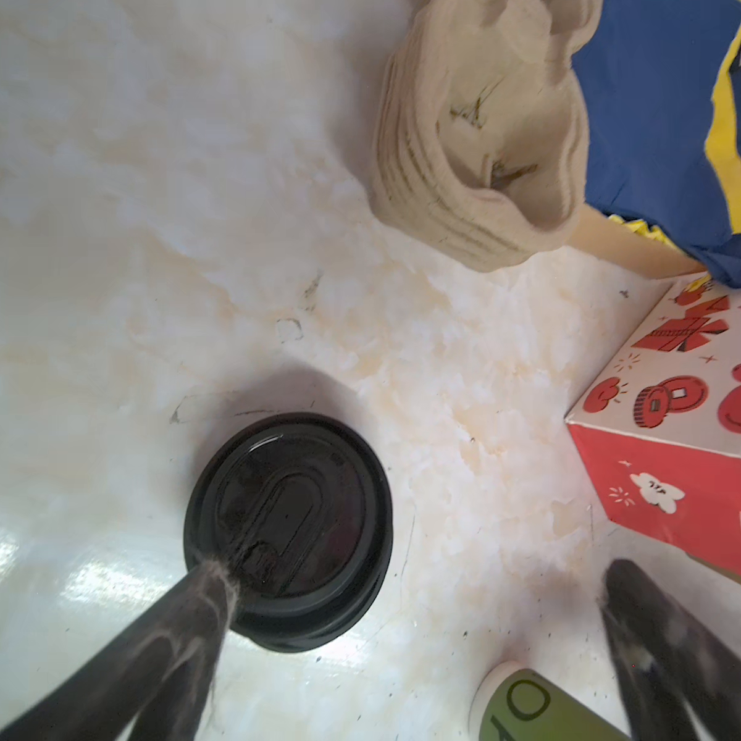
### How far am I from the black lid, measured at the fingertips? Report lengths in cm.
about 11.3 centimeters

